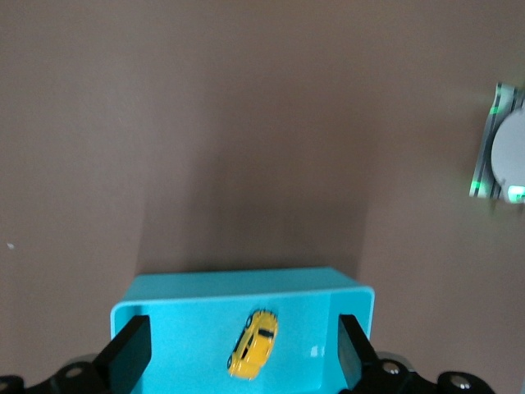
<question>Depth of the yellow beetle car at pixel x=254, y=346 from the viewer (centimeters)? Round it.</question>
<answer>44 cm</answer>
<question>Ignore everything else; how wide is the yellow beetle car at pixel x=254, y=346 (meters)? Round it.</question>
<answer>0.05 m</answer>
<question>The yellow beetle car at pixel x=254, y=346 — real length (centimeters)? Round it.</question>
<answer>10 cm</answer>
